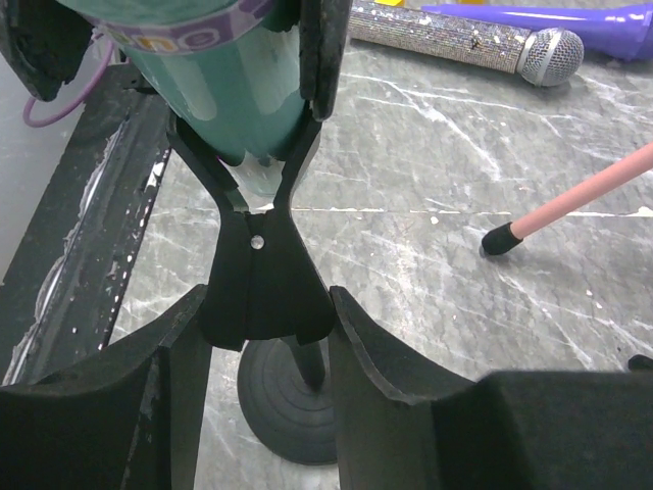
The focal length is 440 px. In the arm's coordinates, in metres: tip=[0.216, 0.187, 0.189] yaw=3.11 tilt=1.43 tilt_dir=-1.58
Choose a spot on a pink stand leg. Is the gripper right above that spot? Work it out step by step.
Pink stand leg: at (652, 158)
Going straight down, the gripper lands at: (269, 298)
Offset right in the image: about 0.207 m
Offset up in the image: about 0.113 m
Image right, in the arm's axes = (cos(yaw), sin(yaw)) = (cos(3.11), sin(3.11)) = (-1.000, 0.032)
Image up, in the arm's axes = (-sin(yaw), cos(yaw)) = (-0.032, -1.000)
Move = offset right * image right + offset up * image up = 0.207 * (-1.000, 0.032) + 0.113 * (-0.032, -1.000) = (-0.211, -0.106) m
New position = tip + move = (0.216, 0.187) + (-0.211, -0.106) = (0.005, 0.081) m
Distance to move = sqrt((-0.211)^2 + (-0.106)^2) = 0.236 m
Lined up (within 0.02 m)? 0.236 >= 0.02, so no
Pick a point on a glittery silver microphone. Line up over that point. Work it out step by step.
Glittery silver microphone: at (541, 55)
Going straight down, the gripper lands at: (269, 298)
Offset right in the image: about 0.214 m
Offset up in the image: about 0.289 m
Image right, in the arm's axes = (cos(yaw), sin(yaw)) = (cos(3.11), sin(3.11)) = (-1.000, 0.032)
Image up, in the arm's axes = (-sin(yaw), cos(yaw)) = (-0.032, -1.000)
Move = offset right * image right + offset up * image up = 0.214 * (-1.000, 0.032) + 0.289 * (-0.032, -1.000) = (-0.223, -0.282) m
New position = tip + move = (0.216, 0.187) + (-0.223, -0.282) = (-0.007, -0.095) m
Distance to move = sqrt((-0.223)^2 + (-0.282)^2) = 0.360 m
Already lined up (within 0.02 m)? 0.360 >= 0.02, so no
